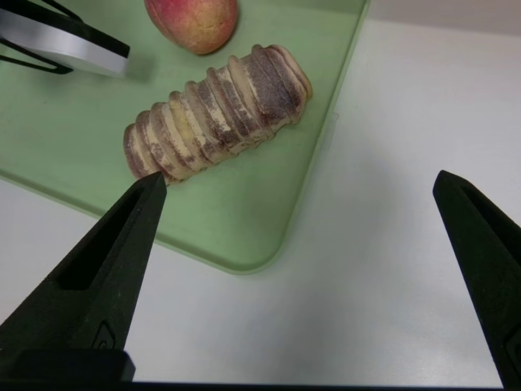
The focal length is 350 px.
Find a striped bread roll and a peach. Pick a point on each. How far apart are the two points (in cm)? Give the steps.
Striped bread roll: at (230, 110), depth ≈ 24.8 cm
Peach: at (196, 22), depth ≈ 26.4 cm
Gap across the image ≈ 7.6 cm
Depth gap = 26.4 − 24.8 = 1.6 cm
Total distance = √(gap across the image² + depth gap²) = √(7.6² + 1.6²) = 7.8 cm
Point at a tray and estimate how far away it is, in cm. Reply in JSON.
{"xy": [44, 120], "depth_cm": 35.1}
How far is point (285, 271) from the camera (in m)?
0.257
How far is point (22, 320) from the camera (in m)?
0.065
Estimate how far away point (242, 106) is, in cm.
24.9
